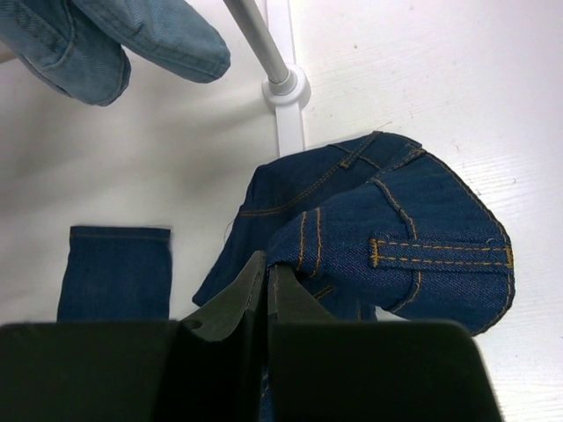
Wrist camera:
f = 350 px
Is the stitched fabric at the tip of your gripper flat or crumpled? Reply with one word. Crumpled
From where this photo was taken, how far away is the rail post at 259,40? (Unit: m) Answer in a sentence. It's about 0.330 m away.
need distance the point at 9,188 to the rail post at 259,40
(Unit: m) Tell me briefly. 0.450 m or so.
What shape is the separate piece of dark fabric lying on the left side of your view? Roughly square
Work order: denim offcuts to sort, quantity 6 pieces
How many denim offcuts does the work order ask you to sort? The work order asks for 6 pieces to be sorted.
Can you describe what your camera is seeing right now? My dark gripper is over a crumpled piece of dark blue denim with orange stitching on a white surface, with a separate flat piece of dark fabric to the left, and lighter denim and a pale pole above.
